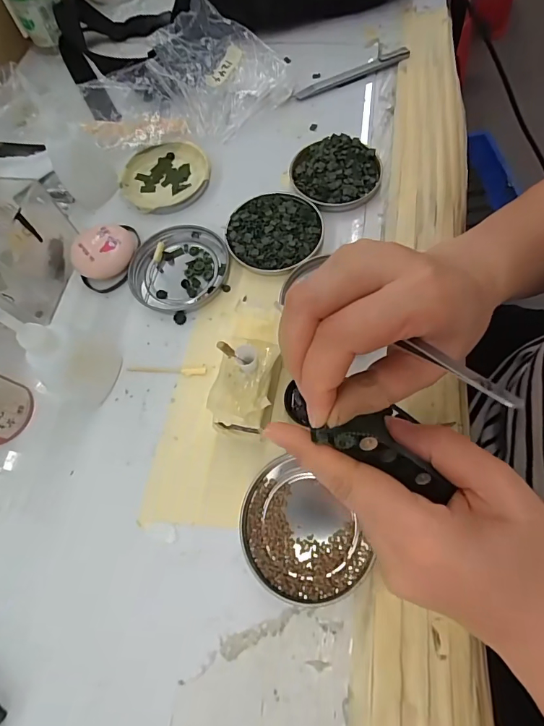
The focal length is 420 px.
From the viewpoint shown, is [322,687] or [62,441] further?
[62,441]

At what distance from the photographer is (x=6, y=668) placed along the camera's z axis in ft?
0.877

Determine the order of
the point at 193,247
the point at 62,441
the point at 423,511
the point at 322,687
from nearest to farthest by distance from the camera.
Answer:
the point at 423,511
the point at 322,687
the point at 62,441
the point at 193,247

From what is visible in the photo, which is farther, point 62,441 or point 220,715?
point 62,441

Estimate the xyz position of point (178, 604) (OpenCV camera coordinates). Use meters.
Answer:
(-0.053, 0.135, 0.263)

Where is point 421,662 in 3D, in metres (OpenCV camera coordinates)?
(0.079, 0.152, 0.233)

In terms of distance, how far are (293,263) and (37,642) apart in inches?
11.19

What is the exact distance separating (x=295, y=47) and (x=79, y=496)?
1.568 feet

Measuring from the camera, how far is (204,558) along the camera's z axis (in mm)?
267

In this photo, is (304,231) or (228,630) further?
(304,231)

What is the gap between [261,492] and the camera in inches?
10.72

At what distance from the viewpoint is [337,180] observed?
0.340 m

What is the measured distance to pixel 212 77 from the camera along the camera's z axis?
378 mm

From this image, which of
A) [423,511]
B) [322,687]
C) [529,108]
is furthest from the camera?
[529,108]

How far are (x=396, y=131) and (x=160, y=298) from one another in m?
0.261

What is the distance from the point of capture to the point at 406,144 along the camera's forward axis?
350 millimetres

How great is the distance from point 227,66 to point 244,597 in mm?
444

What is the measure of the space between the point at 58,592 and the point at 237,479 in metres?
0.123

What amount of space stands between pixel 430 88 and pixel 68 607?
0.510m

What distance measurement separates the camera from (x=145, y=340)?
32.1 centimetres

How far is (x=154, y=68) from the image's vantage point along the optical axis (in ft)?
1.231

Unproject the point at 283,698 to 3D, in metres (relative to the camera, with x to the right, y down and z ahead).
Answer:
(0.007, 0.170, 0.240)

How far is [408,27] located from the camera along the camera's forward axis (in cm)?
41.1
